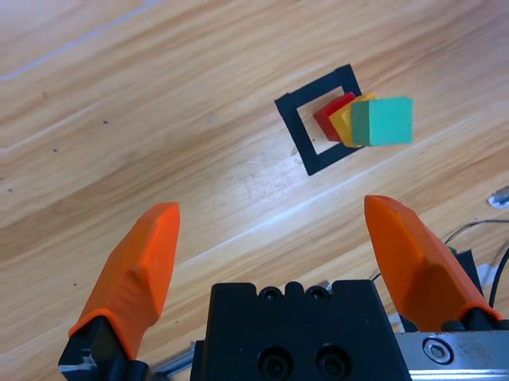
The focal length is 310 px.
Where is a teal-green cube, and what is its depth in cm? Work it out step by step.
Location: (380, 121)
Endpoints: (351, 121), (412, 121)
Span in the image = 412 − 351 = 61 px
Real span ≈ 5.3 cm
Depth = focal length × real span / span in the image = 310 × 5.3 / 61 = 26.9 cm
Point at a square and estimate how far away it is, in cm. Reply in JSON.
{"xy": [342, 77], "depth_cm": 37.9}
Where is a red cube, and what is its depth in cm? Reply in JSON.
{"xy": [322, 115], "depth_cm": 35.4}
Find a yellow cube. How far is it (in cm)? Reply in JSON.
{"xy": [342, 118], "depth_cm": 30.9}
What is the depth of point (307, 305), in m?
0.07
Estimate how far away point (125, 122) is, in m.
0.36
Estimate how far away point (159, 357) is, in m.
0.42
